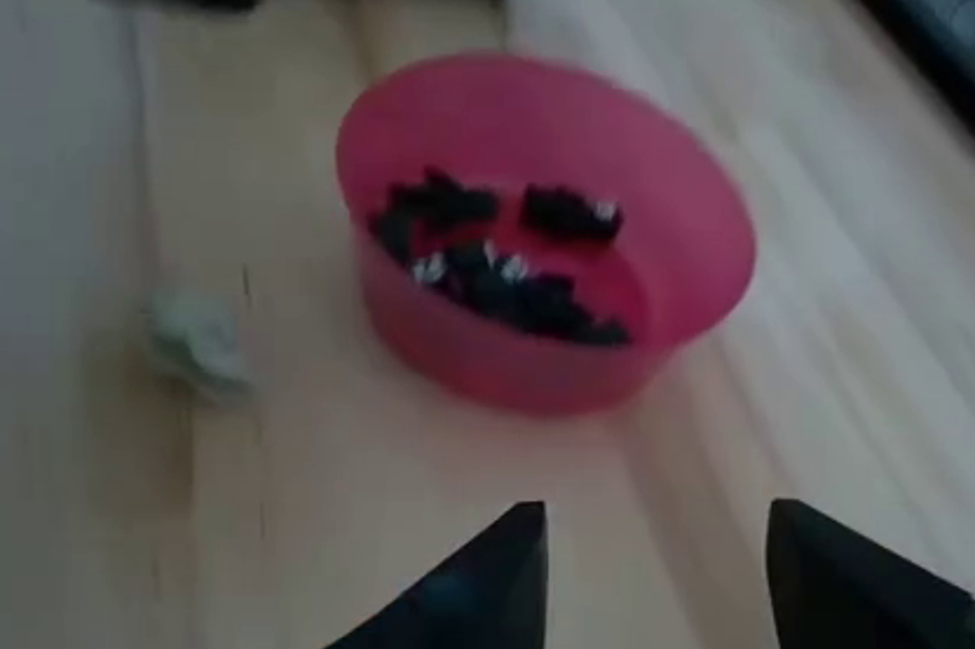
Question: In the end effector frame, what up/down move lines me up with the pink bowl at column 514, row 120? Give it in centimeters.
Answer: Aligning the fingers with the pink bowl at column 514, row 120, as seen in the wrist camera, takes a vertical move of 5.3 cm up.

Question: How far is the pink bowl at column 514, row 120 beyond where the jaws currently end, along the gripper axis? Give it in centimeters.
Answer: Along where the gripper points, the separation between its tips and the pink bowl at column 514, row 120 is 17.2 cm.

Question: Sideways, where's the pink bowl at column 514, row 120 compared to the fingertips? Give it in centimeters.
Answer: With respect to the gripper tips, the lateral displacement of the pink bowl at column 514, row 120 is 3.4 cm to the left.

